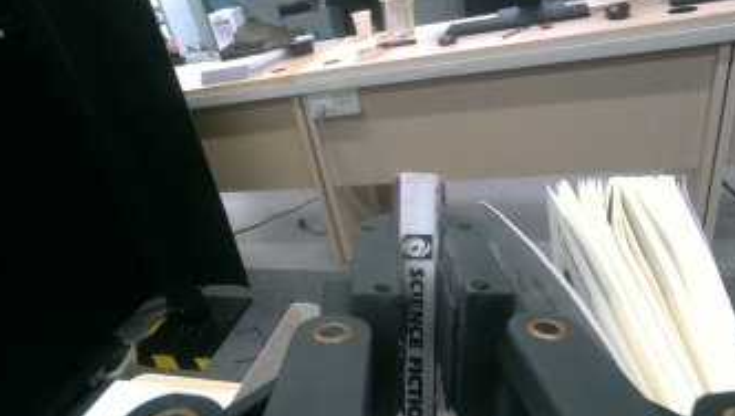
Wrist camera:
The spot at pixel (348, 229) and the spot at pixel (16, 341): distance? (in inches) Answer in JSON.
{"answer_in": 42.0}
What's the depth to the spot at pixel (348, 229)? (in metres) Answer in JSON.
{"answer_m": 1.837}
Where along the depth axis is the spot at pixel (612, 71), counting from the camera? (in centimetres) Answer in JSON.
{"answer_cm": 127.8}
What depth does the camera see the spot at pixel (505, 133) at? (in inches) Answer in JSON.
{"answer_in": 56.9}
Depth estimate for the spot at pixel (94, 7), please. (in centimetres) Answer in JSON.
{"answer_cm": 121.4}
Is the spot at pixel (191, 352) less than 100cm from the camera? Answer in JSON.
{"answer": false}
